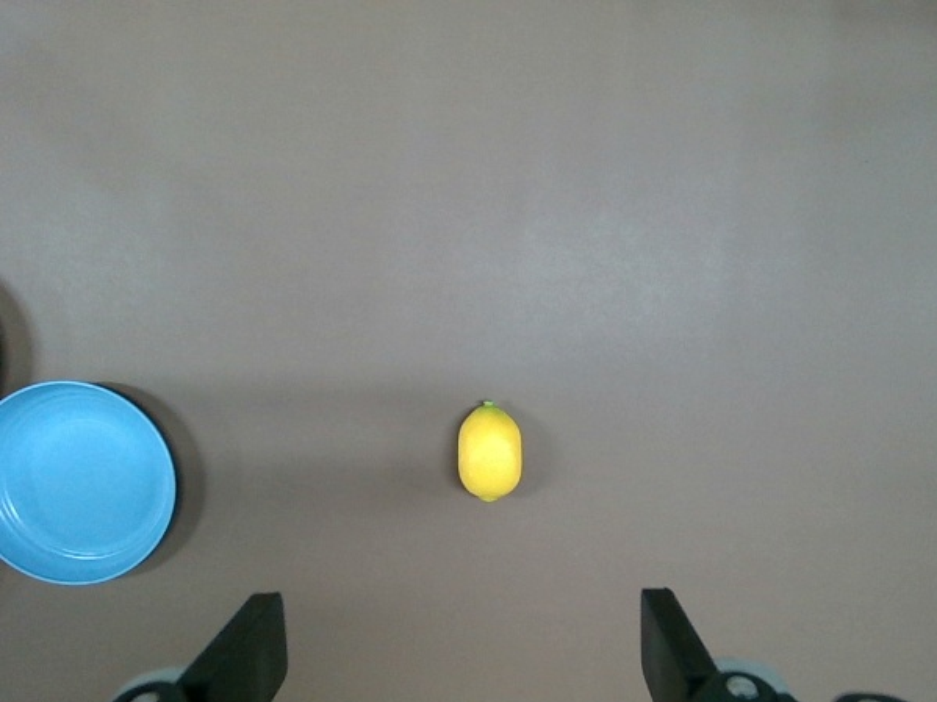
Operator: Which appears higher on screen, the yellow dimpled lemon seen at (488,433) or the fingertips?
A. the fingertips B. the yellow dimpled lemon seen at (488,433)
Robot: B
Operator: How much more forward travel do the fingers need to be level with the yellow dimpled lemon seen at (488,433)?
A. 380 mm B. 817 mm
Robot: A
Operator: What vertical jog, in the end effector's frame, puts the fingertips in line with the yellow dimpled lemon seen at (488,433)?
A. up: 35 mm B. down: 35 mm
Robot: B
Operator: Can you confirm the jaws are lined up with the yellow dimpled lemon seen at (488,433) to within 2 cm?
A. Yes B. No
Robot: B
